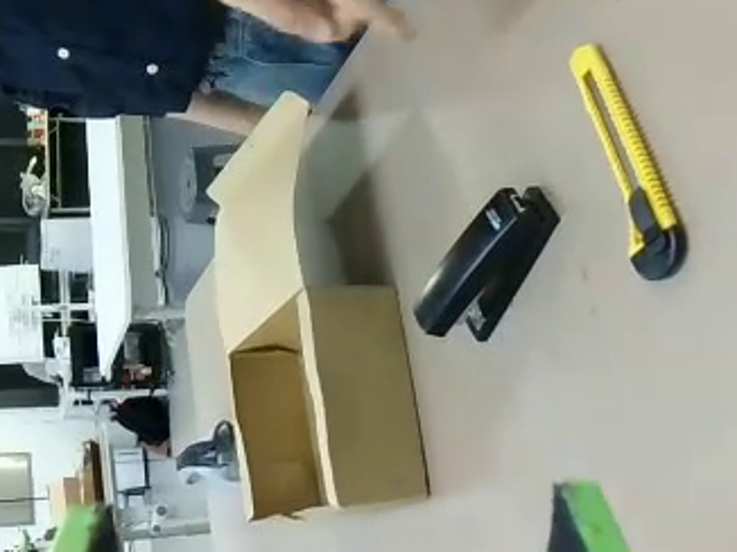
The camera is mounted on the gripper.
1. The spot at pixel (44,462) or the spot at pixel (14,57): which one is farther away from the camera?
Probably the spot at pixel (44,462).
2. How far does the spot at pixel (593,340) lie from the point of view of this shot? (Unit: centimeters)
That's 47.9 cm.
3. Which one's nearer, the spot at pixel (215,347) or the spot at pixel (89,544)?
The nearer one is the spot at pixel (89,544).
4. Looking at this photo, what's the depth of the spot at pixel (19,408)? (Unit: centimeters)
The spot at pixel (19,408) sits about 612.8 cm away.
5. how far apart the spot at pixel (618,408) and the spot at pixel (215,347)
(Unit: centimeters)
Best guess: 85.6 cm.
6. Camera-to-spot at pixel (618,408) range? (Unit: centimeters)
Close to 45.9 cm.
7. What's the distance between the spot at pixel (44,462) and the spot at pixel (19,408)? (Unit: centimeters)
Approximately 49.2 cm.
